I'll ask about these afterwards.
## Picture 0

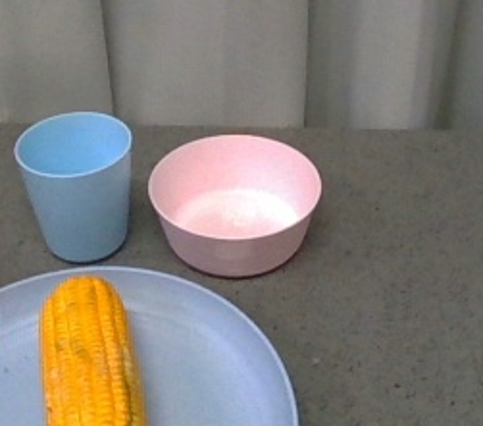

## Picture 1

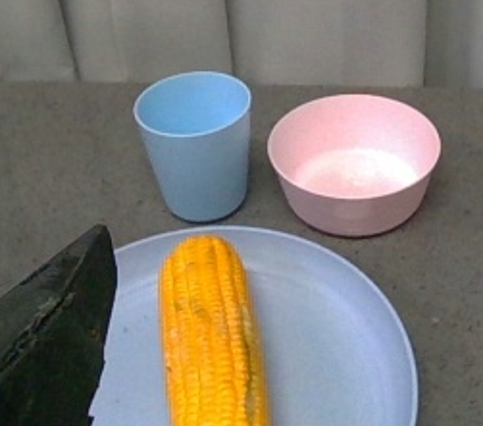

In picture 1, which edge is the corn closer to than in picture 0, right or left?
Right.
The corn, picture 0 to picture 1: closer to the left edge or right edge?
Right edge.
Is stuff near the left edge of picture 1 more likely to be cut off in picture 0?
Yes.
